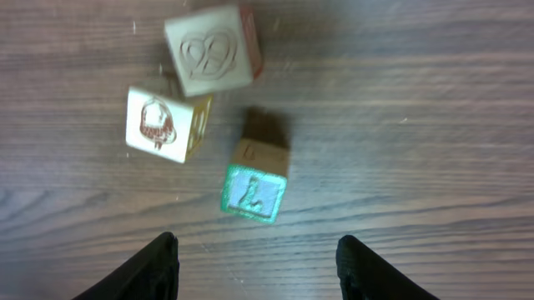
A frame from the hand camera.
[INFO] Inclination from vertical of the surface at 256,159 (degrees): 1
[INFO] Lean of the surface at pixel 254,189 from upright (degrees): 86
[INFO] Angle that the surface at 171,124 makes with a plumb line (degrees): 89
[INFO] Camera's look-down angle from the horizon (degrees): 63
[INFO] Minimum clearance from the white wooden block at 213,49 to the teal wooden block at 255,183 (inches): 1.3
